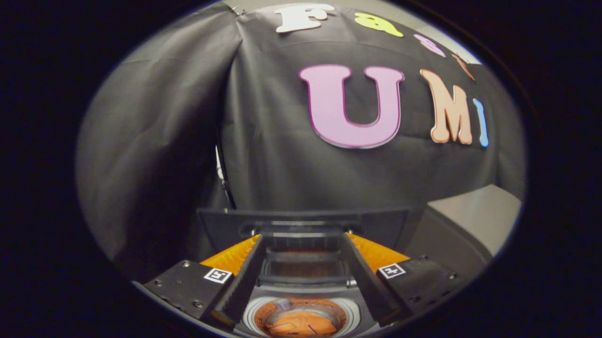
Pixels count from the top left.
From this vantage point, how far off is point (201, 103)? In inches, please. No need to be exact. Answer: The camera is 9in from point (201, 103).
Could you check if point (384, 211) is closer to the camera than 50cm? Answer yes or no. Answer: Yes
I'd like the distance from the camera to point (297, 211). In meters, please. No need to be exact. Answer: Point (297, 211) sits about 0.49m away.
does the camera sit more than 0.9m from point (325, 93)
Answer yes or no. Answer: No
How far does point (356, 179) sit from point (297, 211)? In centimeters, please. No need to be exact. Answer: roughly 22cm
